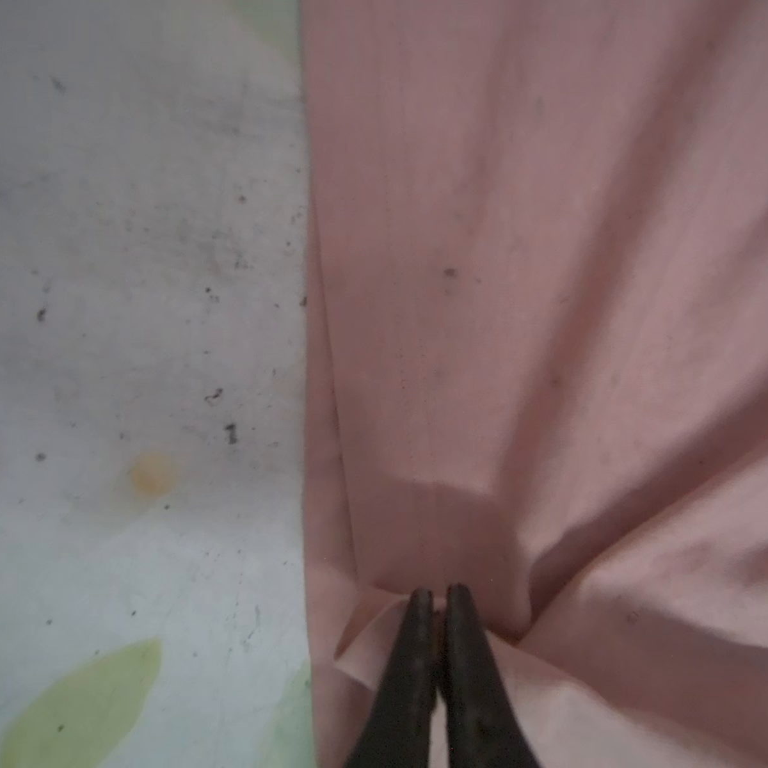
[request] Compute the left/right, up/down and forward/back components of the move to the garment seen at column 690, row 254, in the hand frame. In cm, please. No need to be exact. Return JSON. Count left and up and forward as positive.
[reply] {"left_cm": -7, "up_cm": 6, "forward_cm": 7}
